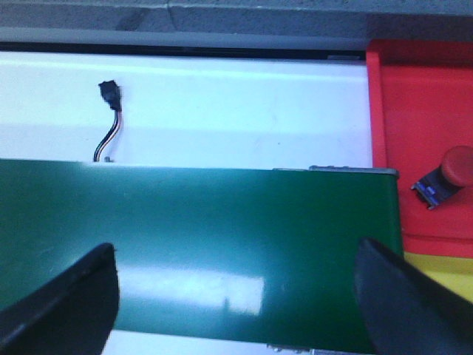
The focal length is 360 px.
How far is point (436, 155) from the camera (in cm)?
40.2
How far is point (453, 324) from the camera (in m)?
0.068
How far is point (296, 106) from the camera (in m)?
0.434
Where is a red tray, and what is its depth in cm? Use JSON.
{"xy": [421, 80], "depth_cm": 43.7}
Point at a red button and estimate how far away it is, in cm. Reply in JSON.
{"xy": [457, 162], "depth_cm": 31.6}
